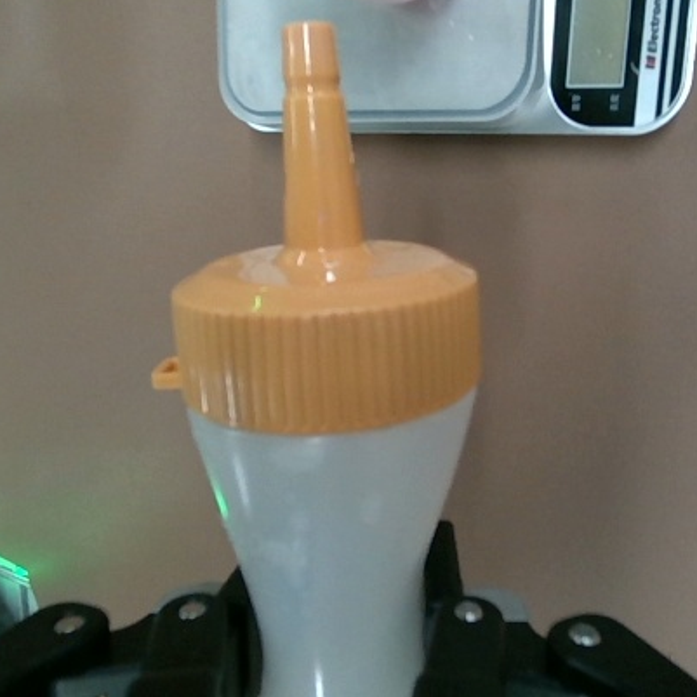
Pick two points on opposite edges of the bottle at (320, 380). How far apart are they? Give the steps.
True size ≈ 4.5 cm
Opposite edges: (177, 353), (469, 409)
Apparent size = √((469 − 177)² + (409 − 353)²) = 297 px
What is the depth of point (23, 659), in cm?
10.2
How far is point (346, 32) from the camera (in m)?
0.275
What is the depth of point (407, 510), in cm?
10.7
